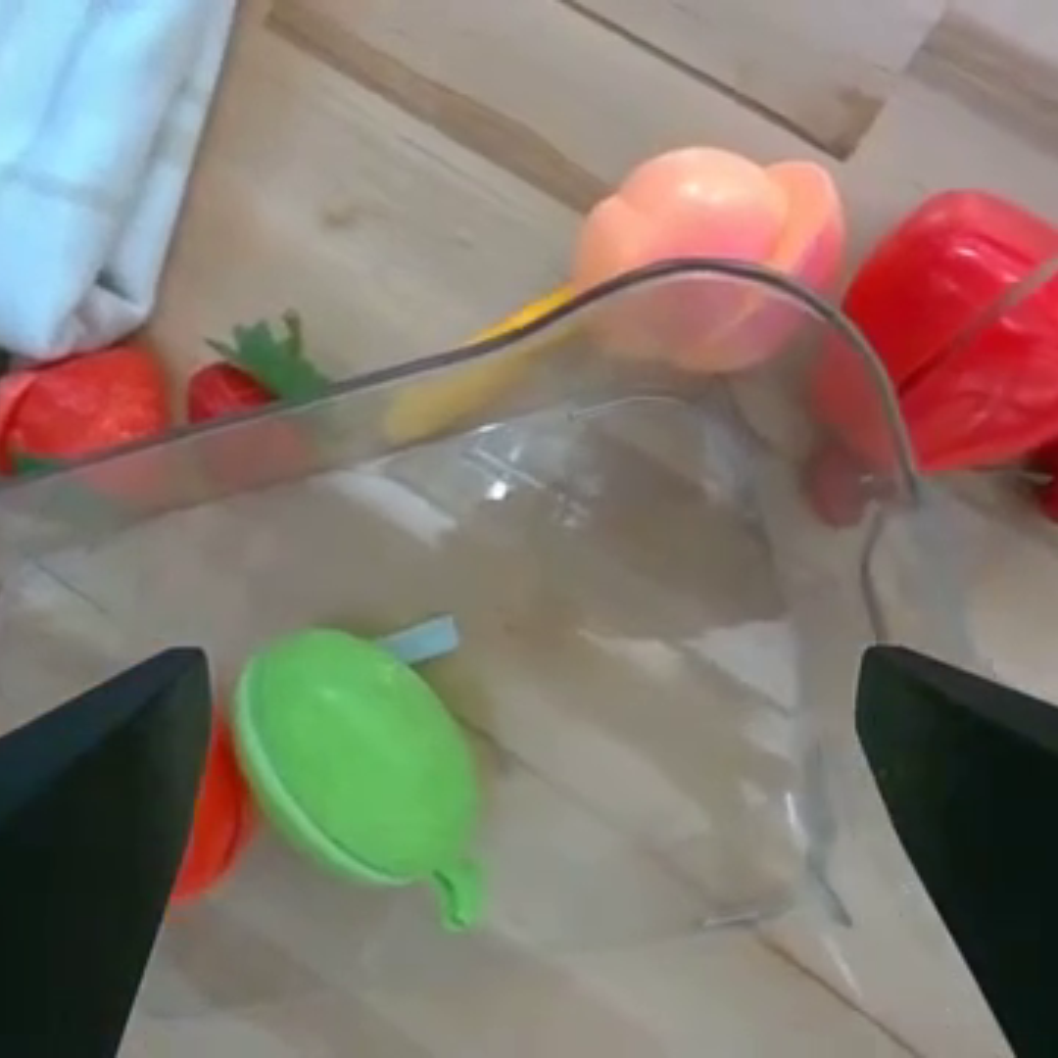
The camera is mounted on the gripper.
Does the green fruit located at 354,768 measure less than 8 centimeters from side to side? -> Yes.
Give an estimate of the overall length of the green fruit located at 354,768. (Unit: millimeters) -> ~70 millimeters.
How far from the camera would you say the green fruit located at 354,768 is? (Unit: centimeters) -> ~23.0 centimeters.
